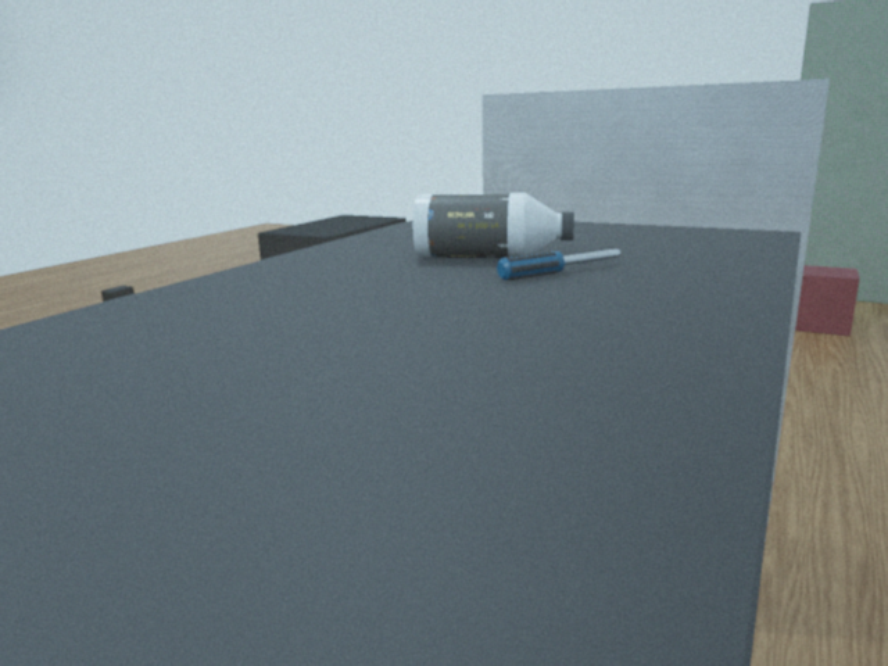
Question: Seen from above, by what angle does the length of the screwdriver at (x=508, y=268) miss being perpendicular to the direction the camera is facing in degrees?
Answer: 28 deg

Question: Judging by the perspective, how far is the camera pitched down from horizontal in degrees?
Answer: 17 deg

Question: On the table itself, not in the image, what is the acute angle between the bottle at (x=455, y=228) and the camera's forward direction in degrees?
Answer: 80 deg

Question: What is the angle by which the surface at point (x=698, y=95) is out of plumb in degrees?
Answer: 0 deg

